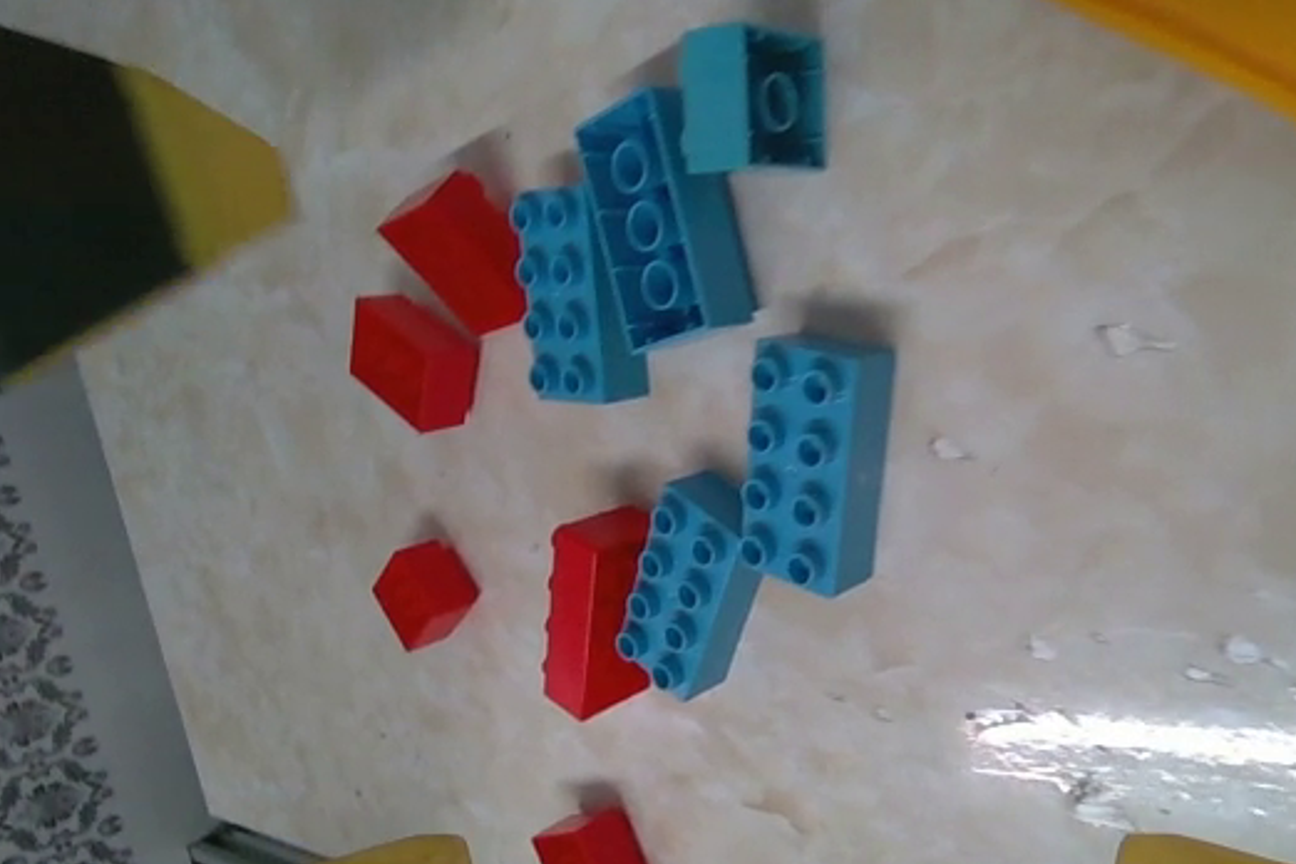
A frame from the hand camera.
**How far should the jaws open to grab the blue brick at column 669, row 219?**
In reality, the blue brick at column 669, row 219 is 38 millimetres wide.

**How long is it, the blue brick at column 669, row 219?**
The longest side of the blue brick at column 669, row 219 is approximately 64 millimetres.

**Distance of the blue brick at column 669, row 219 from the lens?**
In camera coordinates, the blue brick at column 669, row 219 has a depth of 258 millimetres.

